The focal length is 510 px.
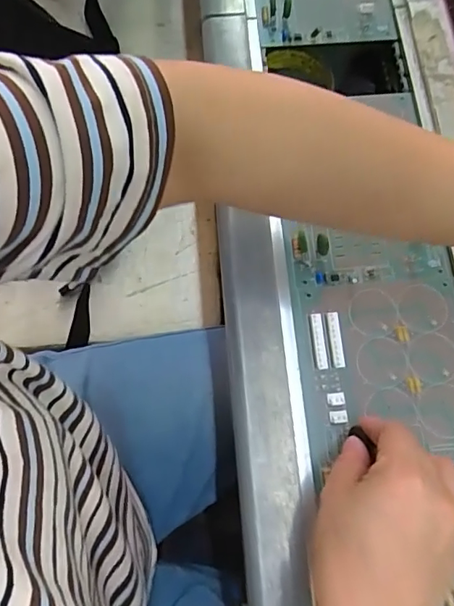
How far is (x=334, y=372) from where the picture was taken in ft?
1.20

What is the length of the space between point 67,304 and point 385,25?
0.45 metres

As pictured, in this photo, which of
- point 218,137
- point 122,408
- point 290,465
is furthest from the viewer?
point 122,408

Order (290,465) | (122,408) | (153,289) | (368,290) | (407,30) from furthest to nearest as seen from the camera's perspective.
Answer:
1. (153,289)
2. (122,408)
3. (407,30)
4. (368,290)
5. (290,465)

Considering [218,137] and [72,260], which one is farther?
[72,260]

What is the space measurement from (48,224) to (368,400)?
24.2 cm

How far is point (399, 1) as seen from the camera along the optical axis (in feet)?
1.46

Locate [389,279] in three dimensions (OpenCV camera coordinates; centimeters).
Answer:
(12.2, -1.8, 38.5)

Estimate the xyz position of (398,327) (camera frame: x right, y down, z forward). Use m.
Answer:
(0.125, 0.017, 0.375)

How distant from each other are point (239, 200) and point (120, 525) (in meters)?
0.22

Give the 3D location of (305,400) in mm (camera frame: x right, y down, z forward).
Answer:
(54, 66, 357)

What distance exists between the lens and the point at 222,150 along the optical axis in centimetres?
25.4

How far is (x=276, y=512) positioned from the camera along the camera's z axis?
1.094 ft

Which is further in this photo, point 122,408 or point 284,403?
point 122,408

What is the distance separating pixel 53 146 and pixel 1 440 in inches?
5.17

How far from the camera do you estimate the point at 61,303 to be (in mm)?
614

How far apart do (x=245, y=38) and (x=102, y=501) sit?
38.6 centimetres

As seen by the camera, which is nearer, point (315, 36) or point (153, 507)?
point (315, 36)

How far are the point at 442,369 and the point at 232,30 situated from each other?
325 millimetres

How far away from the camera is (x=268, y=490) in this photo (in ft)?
1.11

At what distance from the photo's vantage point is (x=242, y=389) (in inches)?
13.88

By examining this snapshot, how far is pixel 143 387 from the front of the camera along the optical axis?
513mm

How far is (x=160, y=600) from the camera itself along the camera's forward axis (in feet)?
1.60
